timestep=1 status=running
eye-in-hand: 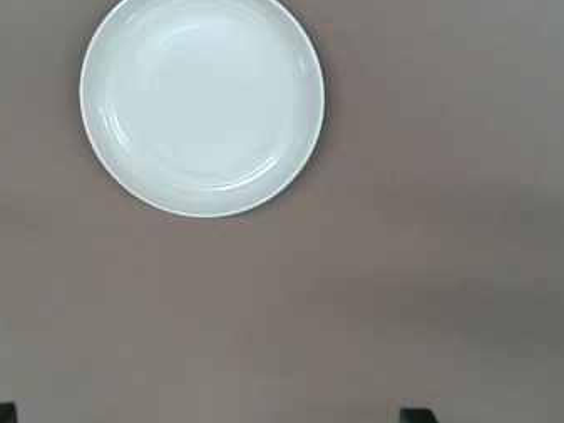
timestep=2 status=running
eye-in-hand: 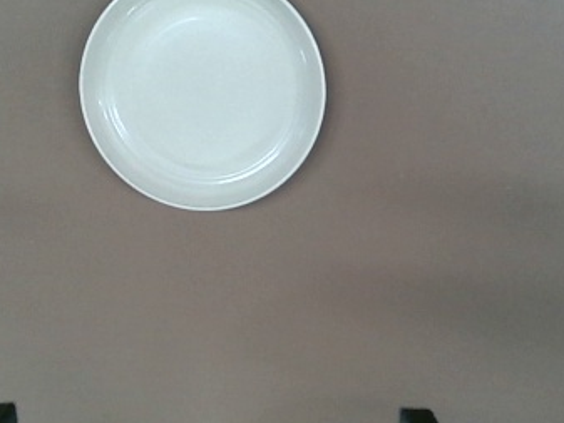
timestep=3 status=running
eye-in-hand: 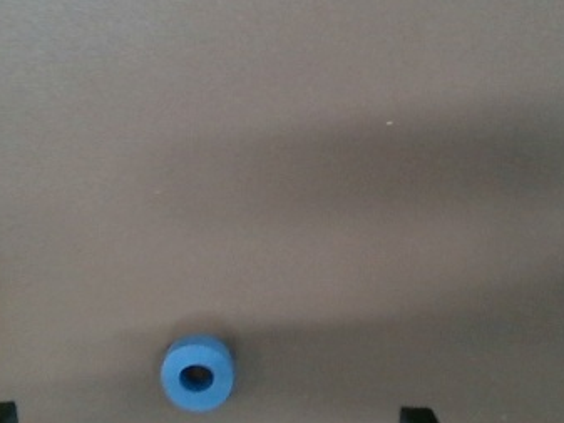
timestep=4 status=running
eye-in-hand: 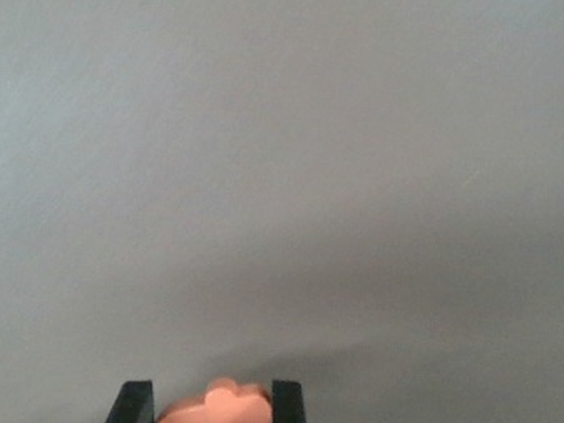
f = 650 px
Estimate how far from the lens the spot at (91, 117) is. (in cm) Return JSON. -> {"result_cm": 20.4}
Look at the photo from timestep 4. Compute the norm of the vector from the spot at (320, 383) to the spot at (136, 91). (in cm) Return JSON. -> {"result_cm": 11.2}
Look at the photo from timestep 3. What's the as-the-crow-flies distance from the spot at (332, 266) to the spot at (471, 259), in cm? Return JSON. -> {"result_cm": 4.6}
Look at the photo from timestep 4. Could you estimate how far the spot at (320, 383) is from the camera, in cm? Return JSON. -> {"result_cm": 21.4}
